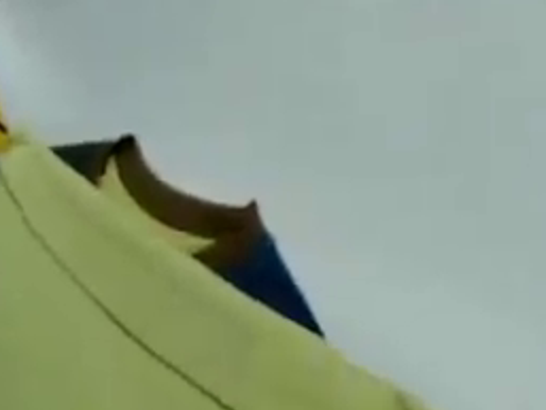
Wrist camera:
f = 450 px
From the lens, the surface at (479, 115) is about 0.201 m away.
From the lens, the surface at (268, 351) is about 0.146 m away.
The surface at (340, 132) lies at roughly 0.219 m from the camera.
